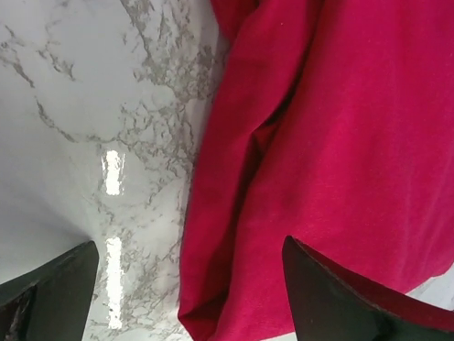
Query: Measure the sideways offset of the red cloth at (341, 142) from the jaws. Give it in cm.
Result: 6.0 cm to the right
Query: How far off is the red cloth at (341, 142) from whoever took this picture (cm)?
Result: ~13.8 cm
